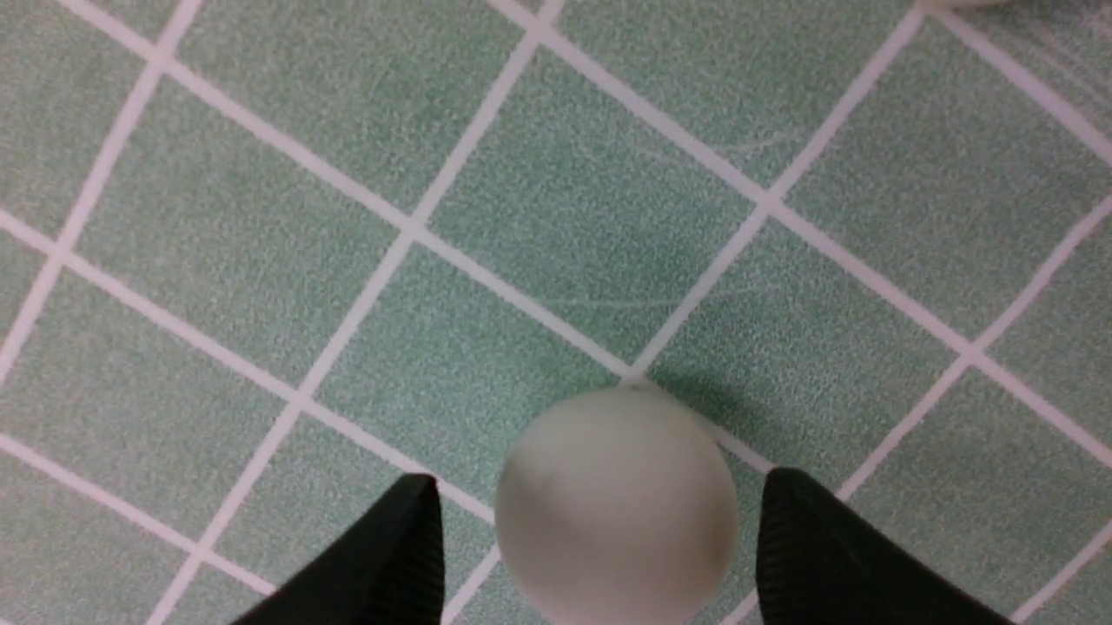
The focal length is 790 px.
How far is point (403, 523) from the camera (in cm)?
9.8
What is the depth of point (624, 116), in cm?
13.2
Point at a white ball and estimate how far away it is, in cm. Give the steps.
Pixel: (615, 500)
Opposite edges: (495, 506), (737, 506)
Span in pixels = 737 − 495 = 242 px
Real span ≈ 3.7 cm
Depth = focal length × real span ÷ span in pixels = 790 × 3.7 ÷ 242 = 12.1 cm
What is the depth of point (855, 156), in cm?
13.5
